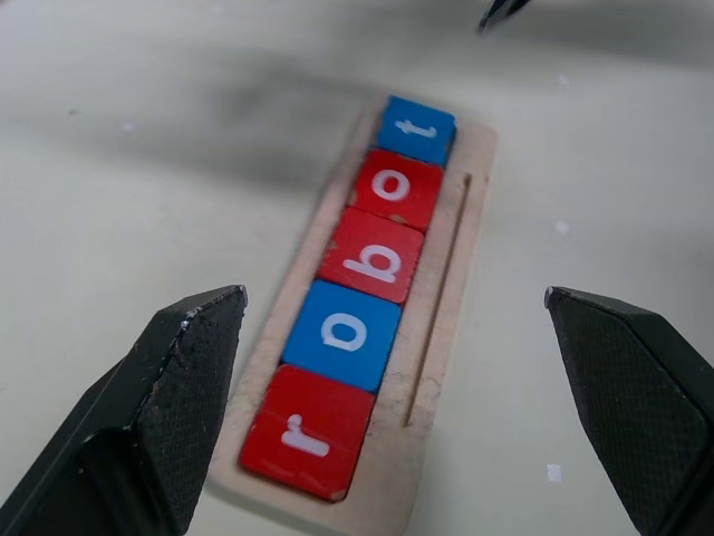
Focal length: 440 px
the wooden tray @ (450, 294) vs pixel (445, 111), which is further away pixel (445, 111)
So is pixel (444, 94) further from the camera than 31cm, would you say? no
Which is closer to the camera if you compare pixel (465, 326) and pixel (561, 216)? pixel (465, 326)
